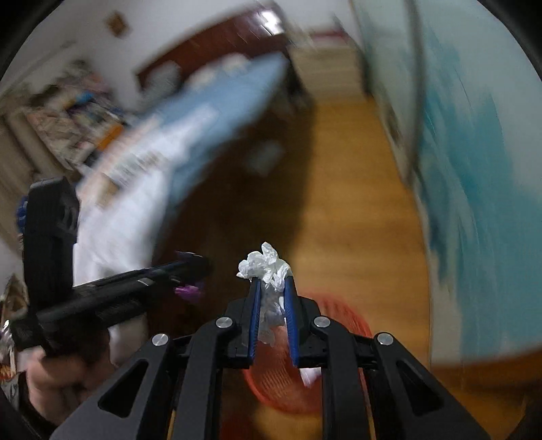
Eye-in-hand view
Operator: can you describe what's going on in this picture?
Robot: a black gripper is holding a scrunched-up white piece of something like tissue over a round reddish container. behind it there's a blurry room with a bed along the left, a brownish floor and a wall with blue-green patches on the right.
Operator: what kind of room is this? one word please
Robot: bedroom
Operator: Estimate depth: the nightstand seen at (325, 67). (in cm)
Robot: Looks like 118.5 cm.
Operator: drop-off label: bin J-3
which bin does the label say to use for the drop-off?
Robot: bin J-3
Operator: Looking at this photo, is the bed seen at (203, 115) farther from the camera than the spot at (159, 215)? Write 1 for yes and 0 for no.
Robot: 1
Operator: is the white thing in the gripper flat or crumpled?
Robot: it's crumpled up.
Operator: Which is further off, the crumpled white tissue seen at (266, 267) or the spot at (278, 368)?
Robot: It's the spot at (278, 368).
